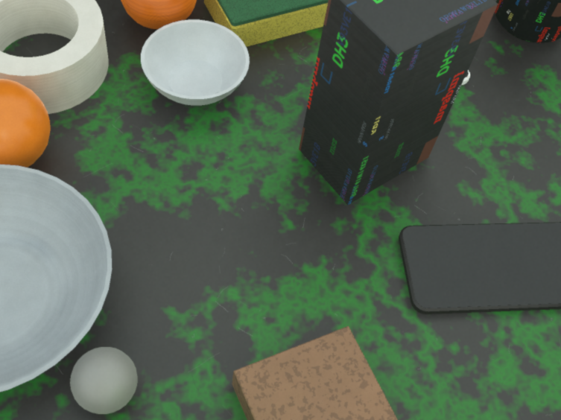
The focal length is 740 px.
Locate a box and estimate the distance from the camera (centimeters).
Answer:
(388, 77), 47.1 centimeters

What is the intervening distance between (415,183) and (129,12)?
0.295m

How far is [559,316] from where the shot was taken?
1.850ft

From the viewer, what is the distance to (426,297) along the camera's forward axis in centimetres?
55.2

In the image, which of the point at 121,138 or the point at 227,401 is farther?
the point at 121,138

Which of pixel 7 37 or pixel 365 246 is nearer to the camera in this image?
pixel 365 246

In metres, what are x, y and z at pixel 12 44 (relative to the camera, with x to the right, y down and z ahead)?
(-0.240, -0.148, 0.656)

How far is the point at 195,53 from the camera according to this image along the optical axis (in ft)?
2.171

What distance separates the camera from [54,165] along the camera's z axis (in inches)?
23.27

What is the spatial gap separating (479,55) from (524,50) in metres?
0.048

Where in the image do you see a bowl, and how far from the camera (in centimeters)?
(194, 61), 66.1 centimeters

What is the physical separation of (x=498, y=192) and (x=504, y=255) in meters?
0.067

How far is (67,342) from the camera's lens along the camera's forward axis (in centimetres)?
48.7

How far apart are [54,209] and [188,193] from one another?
105 mm

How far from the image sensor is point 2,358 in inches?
19.55

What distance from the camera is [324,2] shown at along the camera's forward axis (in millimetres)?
677

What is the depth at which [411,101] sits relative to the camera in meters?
0.521

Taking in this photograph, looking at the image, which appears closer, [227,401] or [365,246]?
[227,401]

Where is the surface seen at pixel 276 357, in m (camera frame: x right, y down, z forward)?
(-0.003, 0.099, 0.495)

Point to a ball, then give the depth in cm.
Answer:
[103, 380], 46.0 cm
